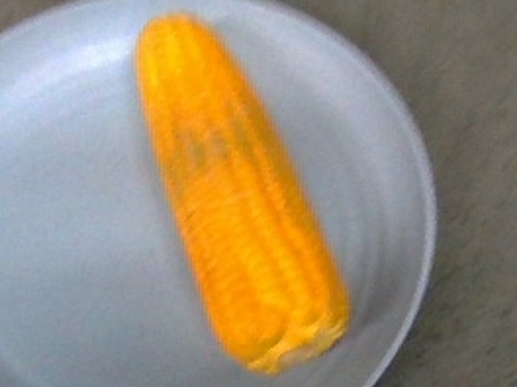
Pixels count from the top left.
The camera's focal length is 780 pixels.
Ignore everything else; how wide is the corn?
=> About 1.8 inches.
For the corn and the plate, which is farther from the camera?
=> The plate.
